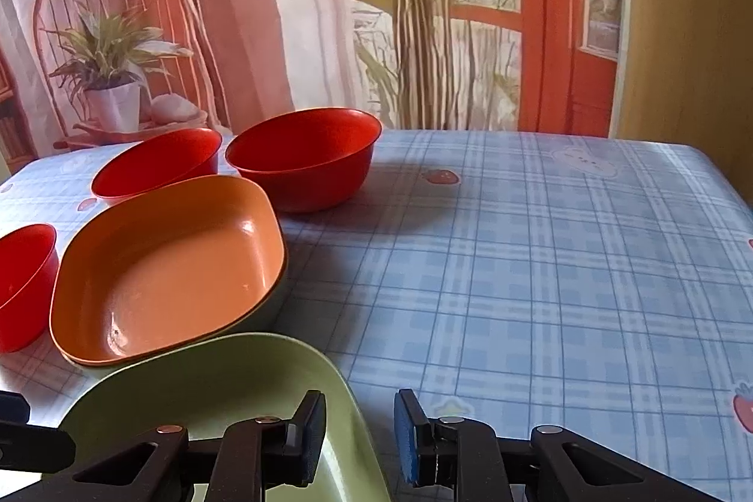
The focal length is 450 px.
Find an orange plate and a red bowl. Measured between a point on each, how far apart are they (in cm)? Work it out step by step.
Orange plate: pixel (175, 263), depth ≈ 29.3 cm
Red bowl: pixel (298, 182), depth ≈ 29.0 cm
Gap in the image plane ≈ 10.1 cm
Depth gap = 29.3 - 29.0 = 0.3 cm
Straight-line distance = sqrt(gap in the image plane^2 + depth gap^2) = sqrt(10.1^2 + 0.3^2) = 10.1 cm
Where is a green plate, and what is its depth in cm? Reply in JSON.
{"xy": [208, 385], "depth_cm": 20.3}
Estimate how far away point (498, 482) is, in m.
0.07
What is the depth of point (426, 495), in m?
0.17
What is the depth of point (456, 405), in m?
0.20
